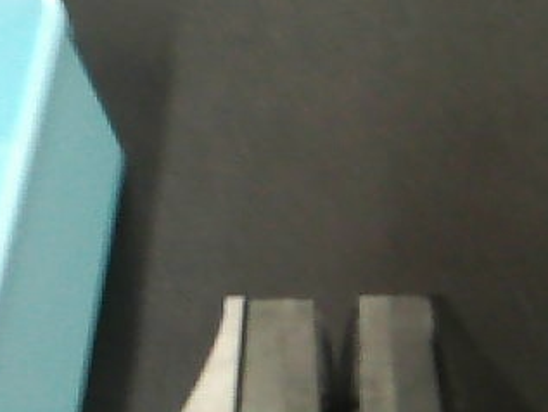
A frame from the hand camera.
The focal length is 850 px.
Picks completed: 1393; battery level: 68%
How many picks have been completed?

1393 picks have been completed.

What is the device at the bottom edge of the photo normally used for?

It is normally used for grasping and holding objects.

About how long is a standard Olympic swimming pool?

A standard Olympic swimming pool is 50 metres long.

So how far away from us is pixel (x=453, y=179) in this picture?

0.330 m

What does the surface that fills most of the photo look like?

It is a plain, dark grey-brown surface.

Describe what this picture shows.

A light blue, box-like object is partly in view on the left, above a plain dark surface, with the two fingers of a gripper at the bottom edge.

